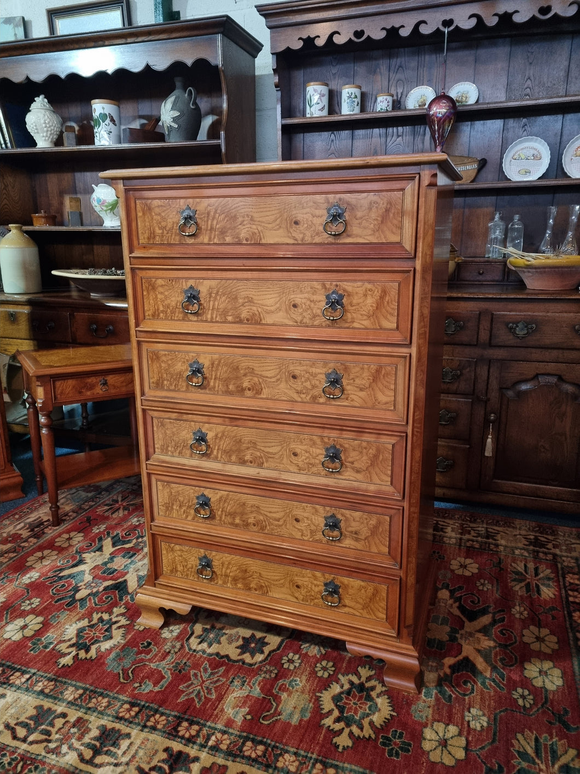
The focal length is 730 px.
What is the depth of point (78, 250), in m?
3.421
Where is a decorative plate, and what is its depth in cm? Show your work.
Position in the image: (527, 159)
Edge pixels: (506, 173), (546, 144)
Apparent size = √((546 - 506)² + (173 - 144)²) = 49 px
Actual size ≈ 18.3 cm
Distance = focal length · actual size / apparent size = 730 · 18.3 / 49 = 272.6 cm
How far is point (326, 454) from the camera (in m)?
1.854
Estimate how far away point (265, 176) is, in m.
1.757
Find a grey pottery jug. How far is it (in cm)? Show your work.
Position in the image: (181, 114)
Edge pixels: (180, 142), (181, 78)
Apparent size = √((181 - 180)² + (142 - 78)²) = 64 px
Actual size ≈ 25.1 cm
Distance = focal length · actual size / apparent size = 730 · 25.1 / 64 = 286.3 cm
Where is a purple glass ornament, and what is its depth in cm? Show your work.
Position in the image: (441, 118)
Edge pixels: (437, 152), (444, 91)
Apparent size = √((444 - 437)² + (152 - 91)²) = 61 px
Actual size ≈ 21.4 cm
Distance = focal length · actual size / apparent size = 730 · 21.4 / 61 = 256.1 cm
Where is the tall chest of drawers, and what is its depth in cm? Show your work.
Position in the image: (292, 390)
Edge pixels: (277, 166), (308, 630)
Apparent size = √((308 - 277)² + (630 - 166)²) = 465 px
Actual size ≈ 119.2 cm
Distance = focal length · actual size / apparent size = 730 · 119.2 / 465 = 187.1 cm
